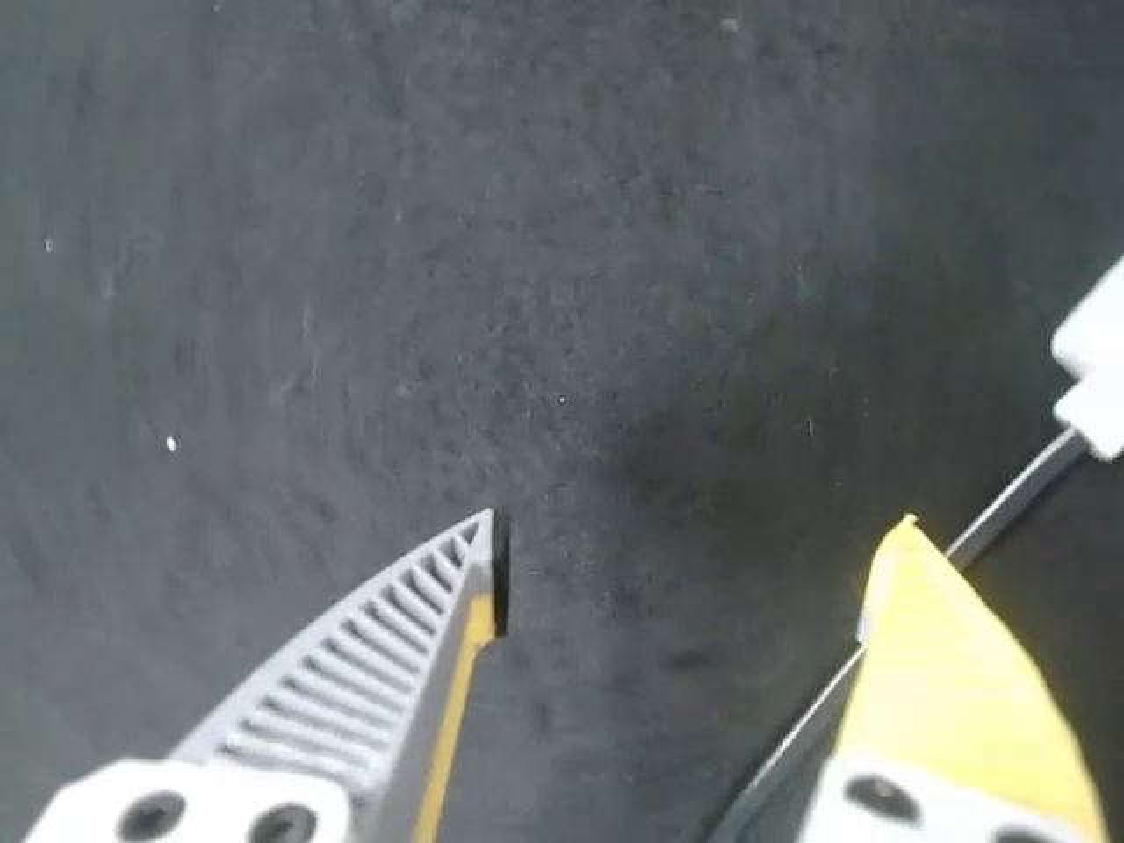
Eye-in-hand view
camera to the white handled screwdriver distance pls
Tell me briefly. Approximately 13.2 cm.
